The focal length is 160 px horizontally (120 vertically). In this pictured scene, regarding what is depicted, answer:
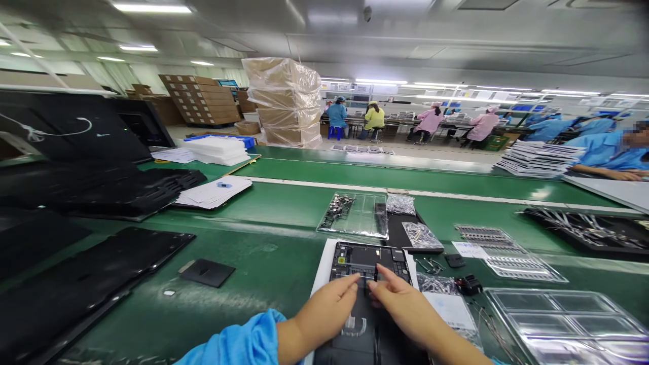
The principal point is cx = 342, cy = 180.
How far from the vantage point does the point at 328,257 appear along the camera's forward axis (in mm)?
364

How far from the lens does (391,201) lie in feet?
2.118

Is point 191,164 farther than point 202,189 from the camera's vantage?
Yes

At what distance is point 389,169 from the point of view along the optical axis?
1007mm

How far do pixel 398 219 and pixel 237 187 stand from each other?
671mm

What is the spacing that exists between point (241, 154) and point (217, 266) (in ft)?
2.625

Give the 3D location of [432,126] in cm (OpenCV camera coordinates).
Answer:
(228.3, -183.6, 400.5)

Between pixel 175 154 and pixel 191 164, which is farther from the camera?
pixel 175 154

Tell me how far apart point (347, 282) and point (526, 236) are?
747mm

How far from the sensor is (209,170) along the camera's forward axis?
819 millimetres

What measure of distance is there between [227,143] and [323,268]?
3.442 feet

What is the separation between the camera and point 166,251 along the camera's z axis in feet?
1.337

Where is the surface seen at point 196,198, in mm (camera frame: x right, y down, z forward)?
(-561, 87, 603)

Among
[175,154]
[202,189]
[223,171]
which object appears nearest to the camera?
[202,189]

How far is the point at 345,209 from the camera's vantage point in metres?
0.595

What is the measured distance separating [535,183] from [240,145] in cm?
209.7

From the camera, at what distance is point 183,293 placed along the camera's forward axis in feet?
1.116

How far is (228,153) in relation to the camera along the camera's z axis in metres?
0.901

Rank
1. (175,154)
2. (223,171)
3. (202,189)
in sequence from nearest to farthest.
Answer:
(202,189) → (223,171) → (175,154)

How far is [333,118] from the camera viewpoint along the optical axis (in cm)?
382.4

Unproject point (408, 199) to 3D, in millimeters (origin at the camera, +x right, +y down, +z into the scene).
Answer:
(282, 105, 671)

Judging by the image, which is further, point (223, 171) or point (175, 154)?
point (175, 154)

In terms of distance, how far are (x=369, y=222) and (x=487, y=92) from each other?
16.460 feet
